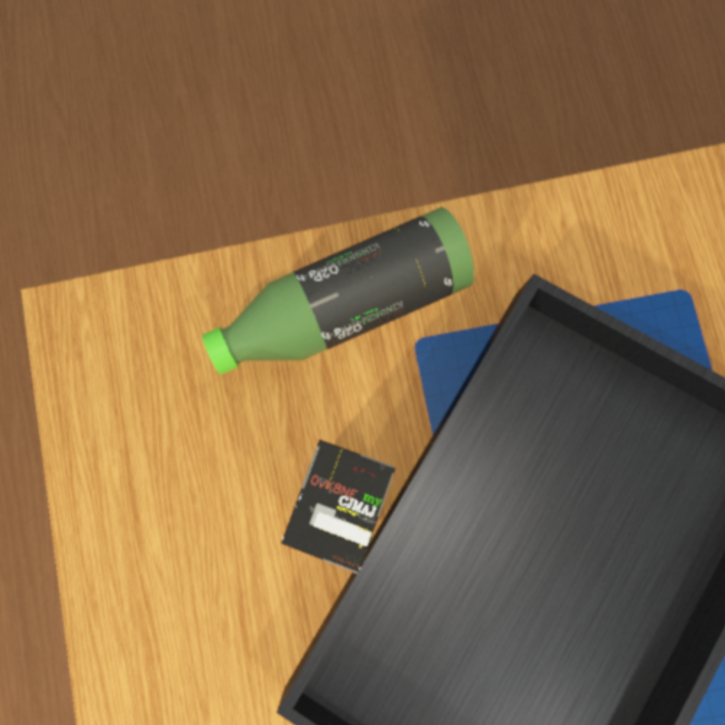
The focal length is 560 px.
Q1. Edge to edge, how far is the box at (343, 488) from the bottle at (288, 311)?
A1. about 6 cm

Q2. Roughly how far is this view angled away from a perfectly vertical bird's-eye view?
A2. about 12 deg

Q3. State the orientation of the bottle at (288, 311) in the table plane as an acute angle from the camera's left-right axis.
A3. about 24 deg

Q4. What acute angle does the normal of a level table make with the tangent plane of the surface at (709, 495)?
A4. about 90 deg

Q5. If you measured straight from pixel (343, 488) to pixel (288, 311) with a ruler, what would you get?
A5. about 13 cm

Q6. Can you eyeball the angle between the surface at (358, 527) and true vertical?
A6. about 90 deg

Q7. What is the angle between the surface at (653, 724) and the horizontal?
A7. about 90 deg

